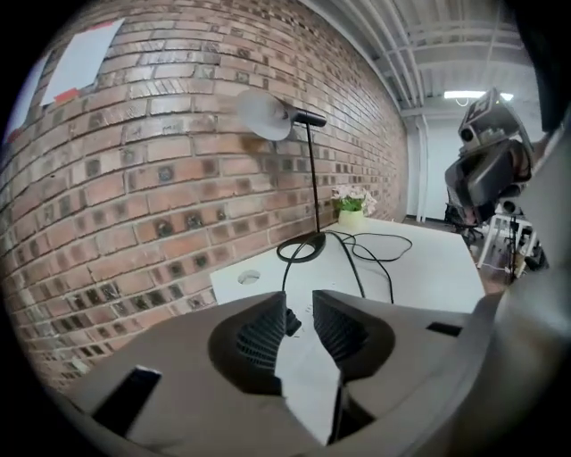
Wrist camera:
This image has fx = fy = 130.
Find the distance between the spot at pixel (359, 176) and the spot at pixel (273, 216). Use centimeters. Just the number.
66.6

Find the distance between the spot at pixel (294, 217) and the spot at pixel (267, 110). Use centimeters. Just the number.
35.6

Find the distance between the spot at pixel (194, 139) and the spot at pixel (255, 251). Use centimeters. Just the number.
36.2

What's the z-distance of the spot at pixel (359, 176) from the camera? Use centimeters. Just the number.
80.1

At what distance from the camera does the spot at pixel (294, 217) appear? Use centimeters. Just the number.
50.9

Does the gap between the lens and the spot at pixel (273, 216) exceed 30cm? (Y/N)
Y.

